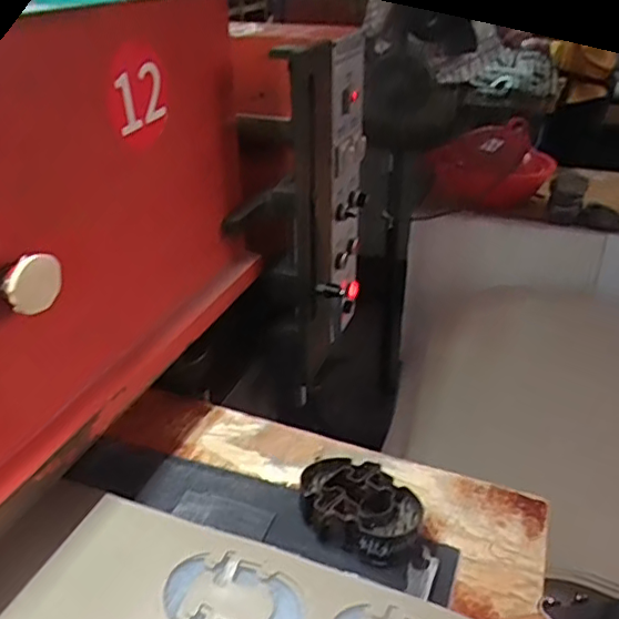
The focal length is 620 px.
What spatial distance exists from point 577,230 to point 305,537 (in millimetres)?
1954

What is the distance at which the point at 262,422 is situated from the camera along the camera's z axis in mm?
795

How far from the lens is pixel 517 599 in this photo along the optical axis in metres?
0.58

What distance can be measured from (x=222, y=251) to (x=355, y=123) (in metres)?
0.35

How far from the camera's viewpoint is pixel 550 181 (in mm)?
2509

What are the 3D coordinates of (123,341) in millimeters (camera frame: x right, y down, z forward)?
(-201, 34, 673)

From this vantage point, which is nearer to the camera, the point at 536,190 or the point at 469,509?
the point at 469,509

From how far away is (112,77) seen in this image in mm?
587

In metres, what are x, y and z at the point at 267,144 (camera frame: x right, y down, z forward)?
(-0.065, -0.257, 0.968)

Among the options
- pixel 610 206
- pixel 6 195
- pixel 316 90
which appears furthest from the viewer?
pixel 610 206

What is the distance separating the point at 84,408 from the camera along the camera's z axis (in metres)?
0.62

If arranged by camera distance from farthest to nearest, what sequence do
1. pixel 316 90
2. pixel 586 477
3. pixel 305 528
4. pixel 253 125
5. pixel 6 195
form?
pixel 586 477 → pixel 253 125 → pixel 316 90 → pixel 305 528 → pixel 6 195

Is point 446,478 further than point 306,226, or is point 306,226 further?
point 306,226

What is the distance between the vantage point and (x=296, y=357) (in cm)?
106.0

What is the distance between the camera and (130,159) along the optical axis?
0.64 m

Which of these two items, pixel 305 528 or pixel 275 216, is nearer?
pixel 305 528

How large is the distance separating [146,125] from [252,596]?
469 millimetres

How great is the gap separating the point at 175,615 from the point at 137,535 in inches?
3.63

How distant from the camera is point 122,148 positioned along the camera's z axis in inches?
24.28

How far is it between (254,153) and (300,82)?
192 mm

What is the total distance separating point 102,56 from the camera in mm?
570

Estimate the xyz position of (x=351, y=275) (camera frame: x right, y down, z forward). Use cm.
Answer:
(7.6, -6.2, 114.2)

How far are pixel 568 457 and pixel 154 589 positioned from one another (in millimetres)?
1428
